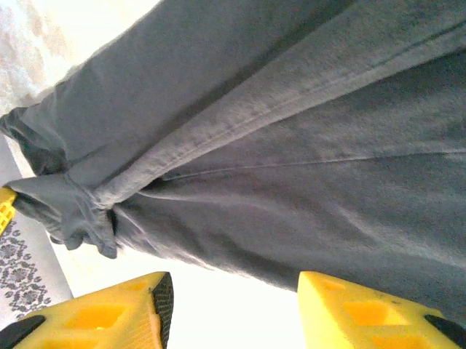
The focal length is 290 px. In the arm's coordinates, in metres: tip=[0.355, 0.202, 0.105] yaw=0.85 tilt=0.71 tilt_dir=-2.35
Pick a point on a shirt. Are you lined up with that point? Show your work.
Shirt: pixel (291, 145)
Where the gripper would land if lowered vertically: (342, 189)
Error right in the image ≈ -0.033 m
Error up in the image ≈ 0.020 m
Image right, in the arm's axes = (cos(yaw), sin(yaw)) = (cos(0.85), sin(0.85)) = (0.660, 0.751)
Image up, in the arm's axes = (-sin(yaw), cos(yaw)) = (-0.751, 0.660)
Move = error right × image right + error up × image up = -0.033 × (0.660, 0.751) + 0.020 × (-0.751, 0.660) = (-0.037, -0.012) m
New position = tip + move = (0.355, 0.202) + (-0.037, -0.012) = (0.318, 0.190) m
Distance to move = √((-0.037)² + (-0.012)²) = 0.039 m
Lined up (within 0.02 m)? 0.039 ≥ 0.02, so no
